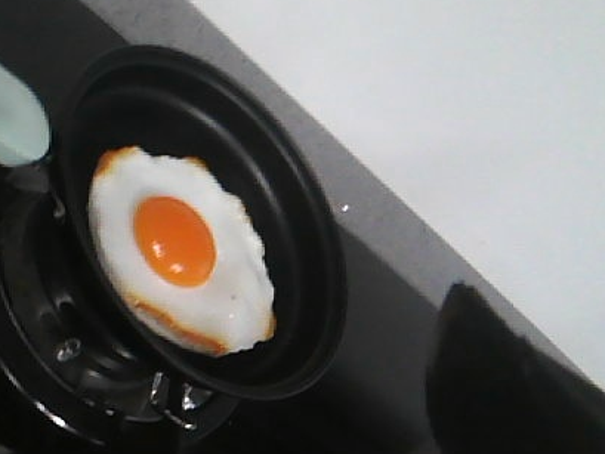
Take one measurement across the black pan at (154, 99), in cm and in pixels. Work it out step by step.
Real size ≈ 16.2 cm
Edges: (137, 46), (267, 399)
Apparent size = sqrt((267 - 137)^2 + (399 - 46)^2) = 376 px
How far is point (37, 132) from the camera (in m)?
0.23
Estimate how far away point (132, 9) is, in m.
0.50
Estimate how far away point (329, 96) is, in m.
0.60
